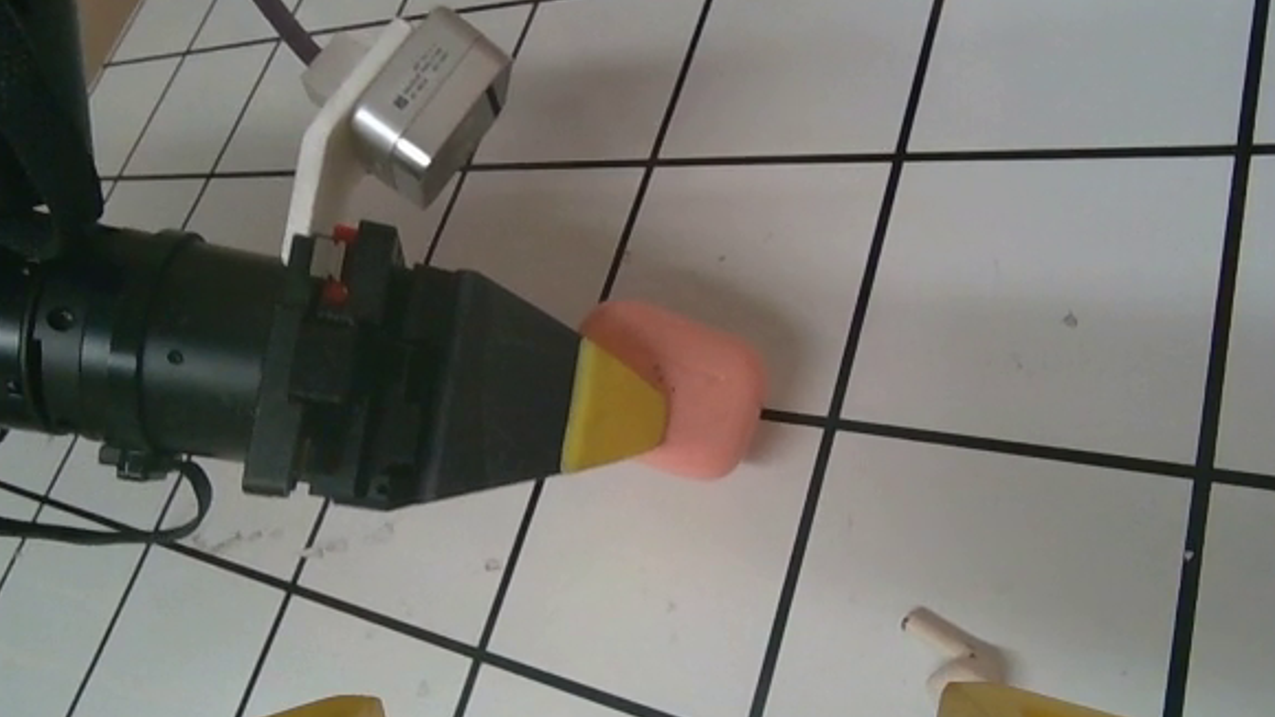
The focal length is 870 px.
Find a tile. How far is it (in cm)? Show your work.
Pixel: (1051, 559)
Edges: (795, 603), (1167, 655)
Span in pixels = sqrt((1167 - 795)^2 + (655 - 603)^2) = 376 px
Physical span: about 9.4 cm
Depth = focal length * physical span / span in pixels = 870 * 9.4 / 376 = 21.8 cm
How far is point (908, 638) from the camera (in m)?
0.24
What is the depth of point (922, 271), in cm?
27.9
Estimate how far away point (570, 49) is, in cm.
40.1
